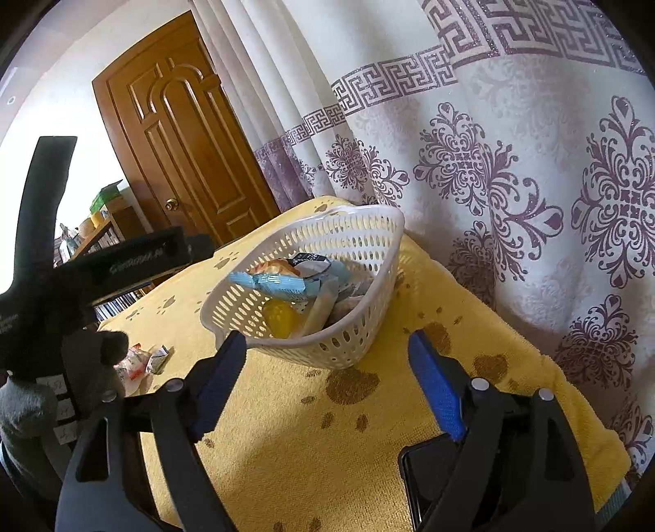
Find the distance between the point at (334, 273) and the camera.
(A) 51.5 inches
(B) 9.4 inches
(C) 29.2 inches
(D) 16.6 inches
(B)
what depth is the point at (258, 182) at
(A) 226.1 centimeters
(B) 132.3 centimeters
(B)
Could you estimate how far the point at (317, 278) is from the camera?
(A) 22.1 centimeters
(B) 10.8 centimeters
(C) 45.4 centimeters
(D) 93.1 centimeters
(A)
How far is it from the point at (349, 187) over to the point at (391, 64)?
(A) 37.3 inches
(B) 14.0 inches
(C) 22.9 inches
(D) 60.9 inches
(B)
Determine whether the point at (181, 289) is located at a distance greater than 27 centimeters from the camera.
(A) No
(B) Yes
(B)
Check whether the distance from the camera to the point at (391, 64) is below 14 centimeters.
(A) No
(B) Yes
(A)
